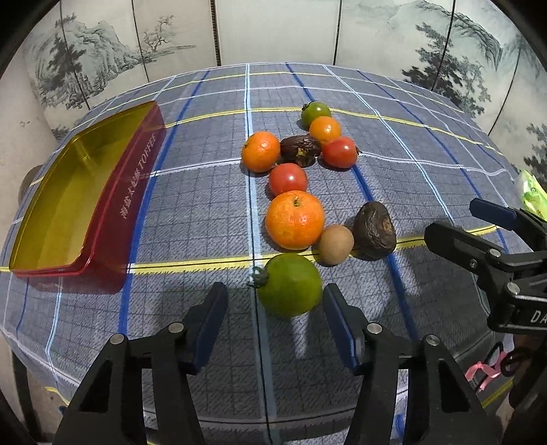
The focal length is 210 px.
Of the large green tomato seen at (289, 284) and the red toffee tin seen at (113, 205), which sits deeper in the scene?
the red toffee tin
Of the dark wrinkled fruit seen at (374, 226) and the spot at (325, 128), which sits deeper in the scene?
the spot at (325, 128)
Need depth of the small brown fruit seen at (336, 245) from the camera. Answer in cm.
approx. 12.9 centimeters
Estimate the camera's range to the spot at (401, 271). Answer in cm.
approx. 13.8 centimeters
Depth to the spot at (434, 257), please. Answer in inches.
approx. 5.6 inches
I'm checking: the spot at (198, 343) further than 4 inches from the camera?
no
